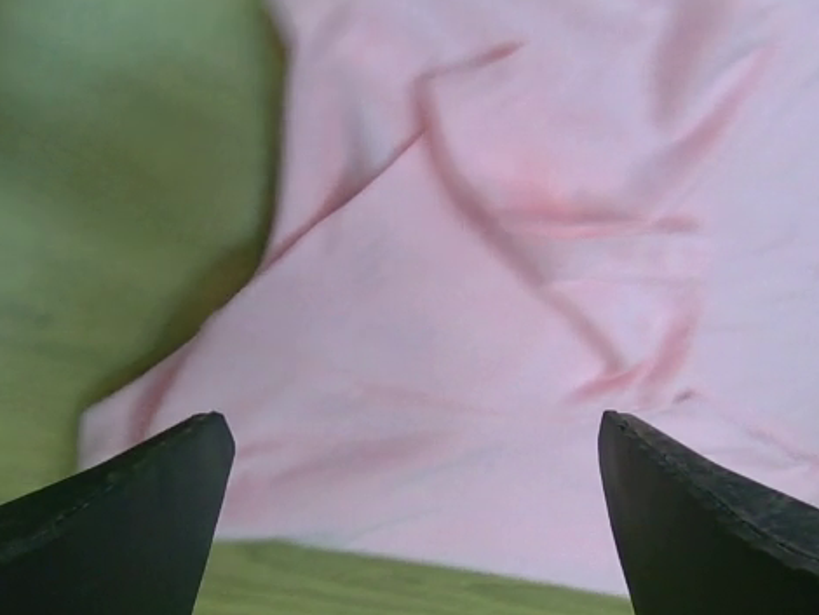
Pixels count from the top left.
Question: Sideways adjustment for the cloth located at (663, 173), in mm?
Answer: Something like 99 mm to the right.

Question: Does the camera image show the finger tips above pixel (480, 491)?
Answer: Yes.

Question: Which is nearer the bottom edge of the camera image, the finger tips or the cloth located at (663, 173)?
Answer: The finger tips are nearer the bottom of the camera image than the cloth located at (663, 173).

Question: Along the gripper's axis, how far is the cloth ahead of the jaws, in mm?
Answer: That'd be 156 mm.

